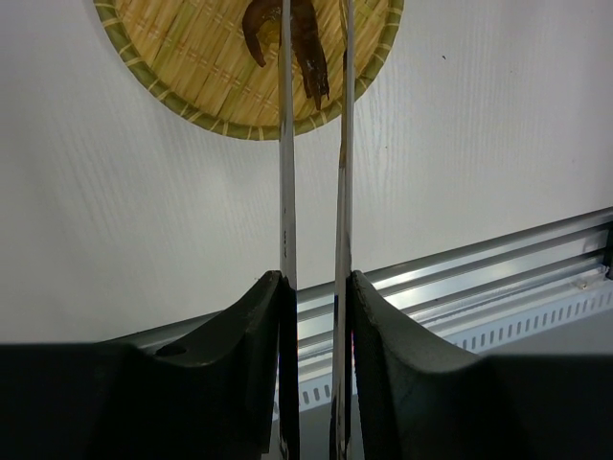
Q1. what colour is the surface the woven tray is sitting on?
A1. The surface is white or light grey.

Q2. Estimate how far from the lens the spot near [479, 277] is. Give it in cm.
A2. Around 36.4cm

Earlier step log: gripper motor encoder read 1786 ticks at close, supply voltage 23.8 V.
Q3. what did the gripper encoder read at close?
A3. 1786 ticks

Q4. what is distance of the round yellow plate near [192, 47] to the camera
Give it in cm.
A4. Around 22.0cm

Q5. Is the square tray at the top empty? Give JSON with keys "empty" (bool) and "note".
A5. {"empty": false, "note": "The tray is round, not square, and there's a brownish-orange curved item on it."}

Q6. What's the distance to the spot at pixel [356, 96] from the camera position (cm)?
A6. Around 24.9cm

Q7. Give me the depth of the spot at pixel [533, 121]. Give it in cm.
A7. Around 31.2cm

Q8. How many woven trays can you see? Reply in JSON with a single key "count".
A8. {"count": 1}

